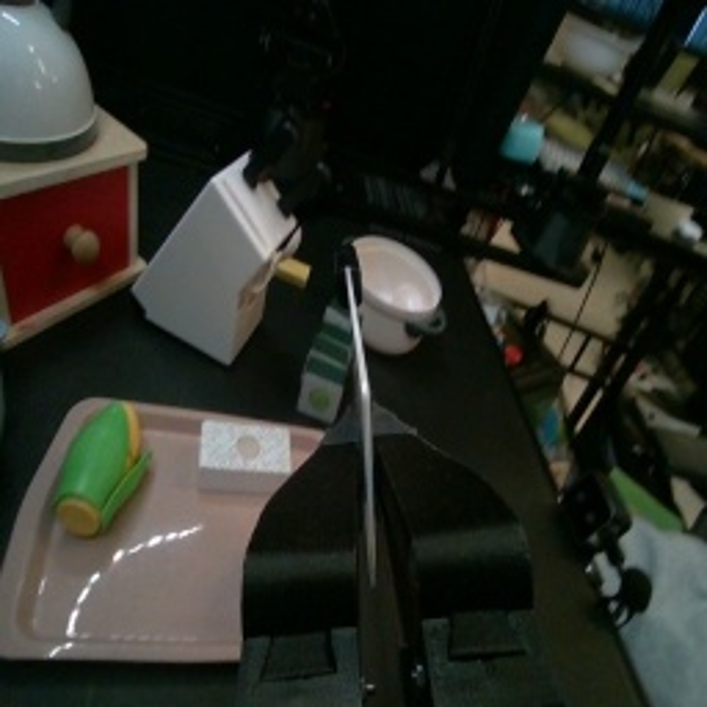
Operator: At what distance from the camera does the spot at pixel (515, 592) appear? A rough figure will do. Spell it out.
Robot: seventy-two millimetres
Operator: depth of the spot at pixel (443, 614)
A rough figure will do. Spell it out.
Robot: seventy-two millimetres
Operator: I'm checking: the spot at pixel (280, 606) further than 32 millimetres from the camera? (yes/no)
Robot: yes
Operator: Tell me if the spot at pixel (509, 603) is nearer to the camera than 100 millimetres. (yes/no)
Robot: yes
